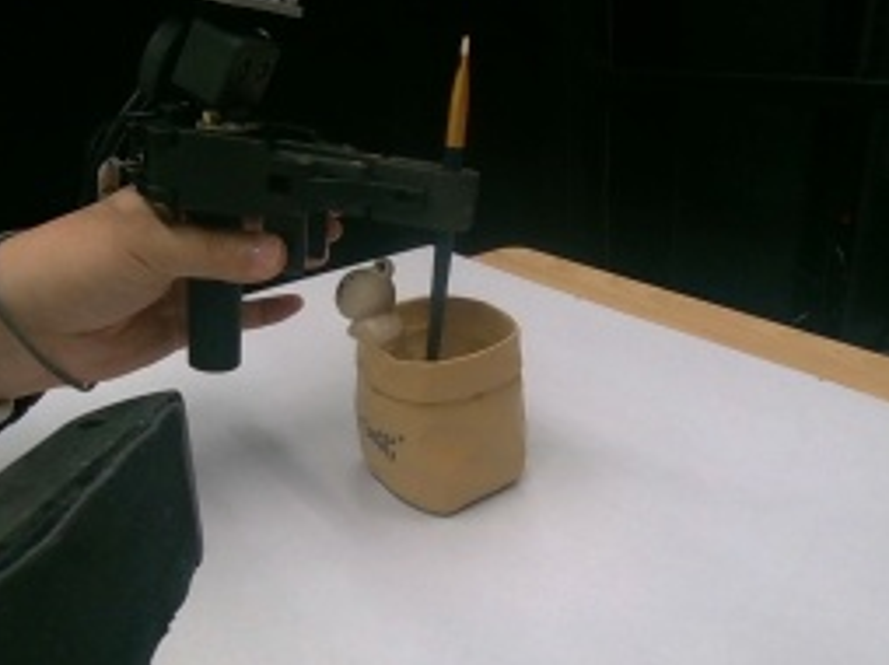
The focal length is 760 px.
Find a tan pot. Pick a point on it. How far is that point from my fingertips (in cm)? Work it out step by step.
Where the fingertips would meet: at (556, 408), depth ≈ 11.2 cm
Tan pot: at (442, 425), depth ≈ 32.1 cm
Forward = object depth - fingertip depth = 32.1 - 11.2 = 20.9 cm
Right of the fingertips ≈ -3.1 cm
Down from the fingertips ≈ 1.9 cm
Total distance = √(forward² + right² + down²) = √(20.9² + (-3.1)² + 1.9²) = 21.2 cm
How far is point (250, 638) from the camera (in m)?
0.28
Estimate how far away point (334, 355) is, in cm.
50.8
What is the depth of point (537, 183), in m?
1.47
